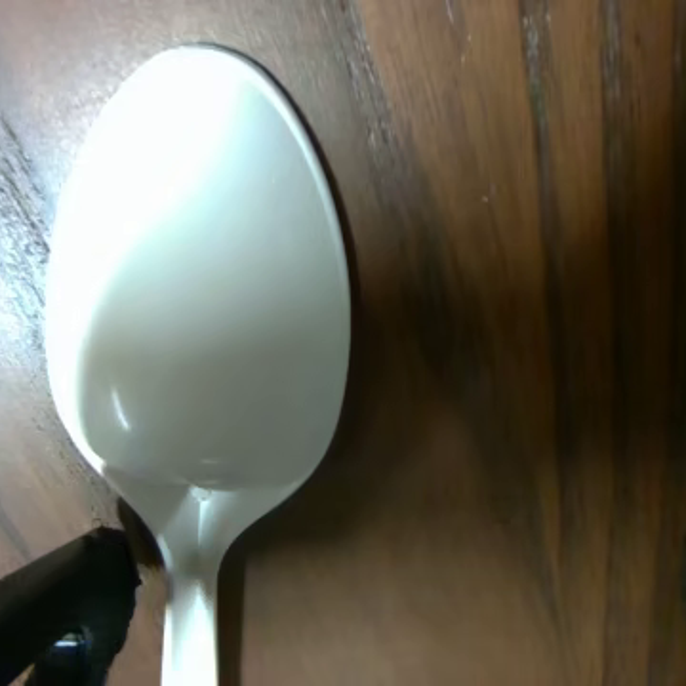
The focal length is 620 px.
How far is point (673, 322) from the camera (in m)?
0.076
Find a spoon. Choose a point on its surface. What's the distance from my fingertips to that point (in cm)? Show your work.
Where the fingertips would meet: pixel (394, 563), depth ~ 9.5 cm
Spoon: pixel (199, 286), depth ~ 7.4 cm
Forward = object depth - fingertip depth = 7.4 - 9.5 = -2.1 cm
Right of the fingertips ~ -2.3 cm
Down from the fingertips ~ -4.1 cm
Distance = sqrt(forward**2 + right**2 + down**2) = sqrt((-2.1)**2 + (-2.3)**2 + (-4.1)**2) = 5.1 cm
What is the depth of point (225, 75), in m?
0.064
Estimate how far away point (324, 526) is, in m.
0.094
